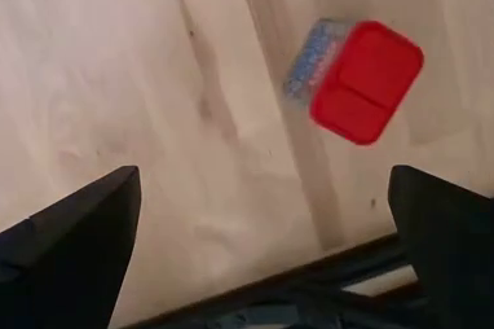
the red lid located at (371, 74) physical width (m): 0.044
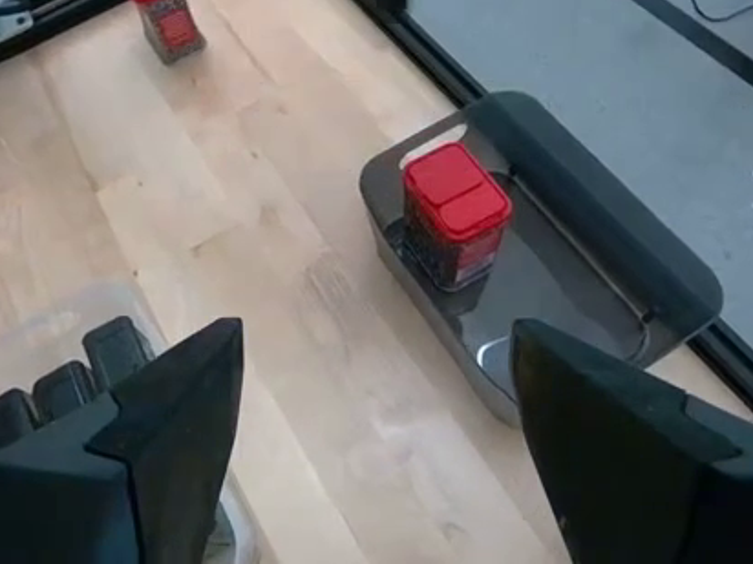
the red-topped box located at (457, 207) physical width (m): 0.070
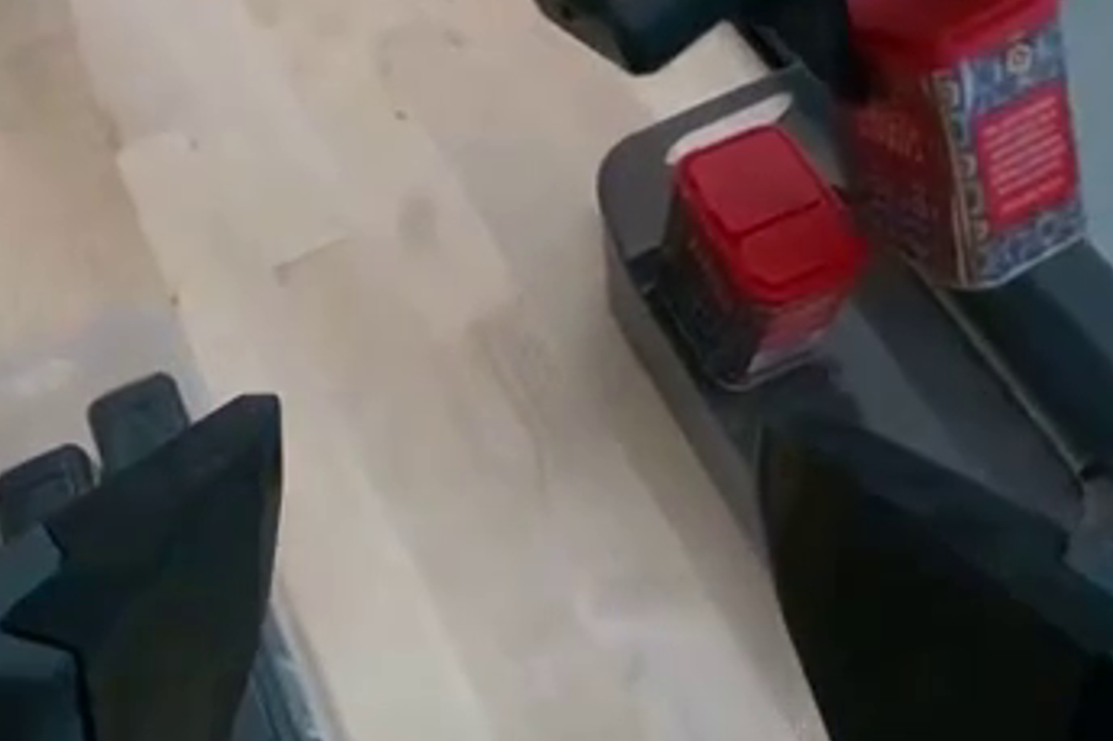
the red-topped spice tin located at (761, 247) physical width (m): 0.074
